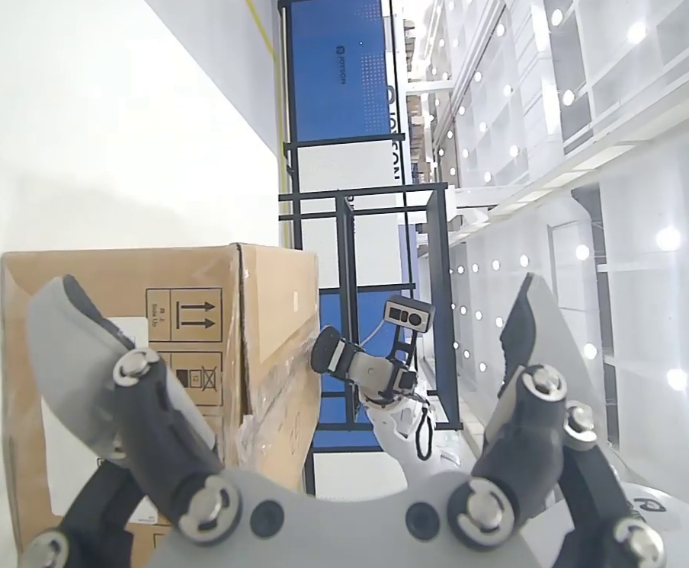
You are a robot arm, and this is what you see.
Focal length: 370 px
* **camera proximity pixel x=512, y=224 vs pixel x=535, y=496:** pixel x=535, y=496
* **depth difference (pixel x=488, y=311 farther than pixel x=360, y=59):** 289 centimetres
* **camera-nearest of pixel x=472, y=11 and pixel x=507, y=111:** pixel x=472, y=11
